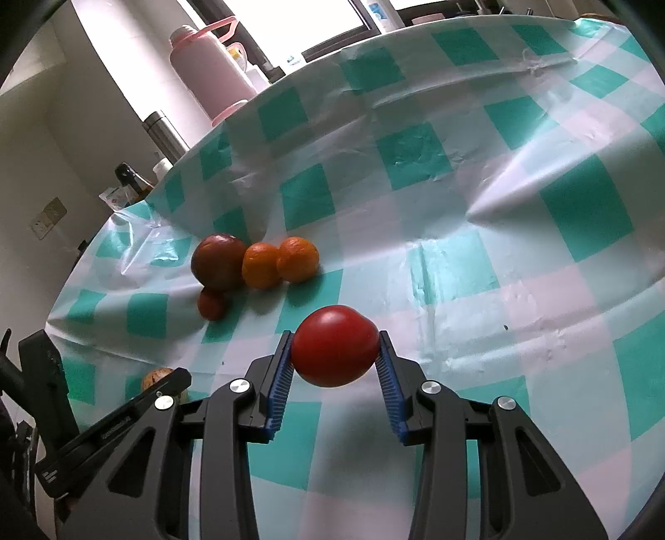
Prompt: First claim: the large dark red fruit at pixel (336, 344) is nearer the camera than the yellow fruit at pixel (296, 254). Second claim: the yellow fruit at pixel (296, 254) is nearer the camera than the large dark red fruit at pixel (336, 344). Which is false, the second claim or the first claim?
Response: the second claim

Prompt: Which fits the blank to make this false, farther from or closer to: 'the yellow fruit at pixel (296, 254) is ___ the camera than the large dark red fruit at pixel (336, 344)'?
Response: closer to

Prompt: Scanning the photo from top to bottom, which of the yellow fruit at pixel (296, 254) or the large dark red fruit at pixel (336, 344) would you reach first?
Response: the yellow fruit

